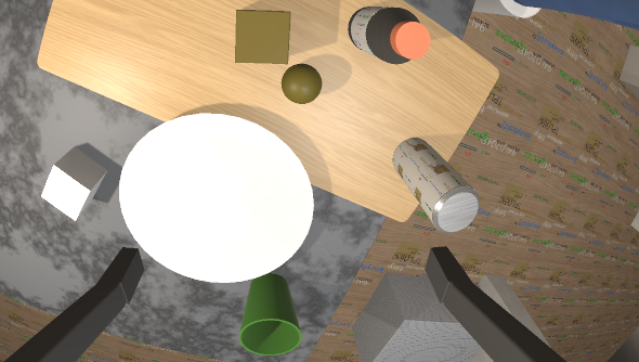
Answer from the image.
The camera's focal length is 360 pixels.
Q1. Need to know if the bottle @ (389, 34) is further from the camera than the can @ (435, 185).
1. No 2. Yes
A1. 1

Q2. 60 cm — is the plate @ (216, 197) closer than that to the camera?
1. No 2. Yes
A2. 2

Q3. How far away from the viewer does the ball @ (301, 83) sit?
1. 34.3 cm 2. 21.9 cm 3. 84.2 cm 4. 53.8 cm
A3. 1

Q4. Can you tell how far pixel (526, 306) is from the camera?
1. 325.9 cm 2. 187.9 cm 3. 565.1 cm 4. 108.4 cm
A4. 2

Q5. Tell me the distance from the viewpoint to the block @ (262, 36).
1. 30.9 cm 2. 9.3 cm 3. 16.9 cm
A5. 1

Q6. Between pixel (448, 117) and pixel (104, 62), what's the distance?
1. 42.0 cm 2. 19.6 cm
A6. 1

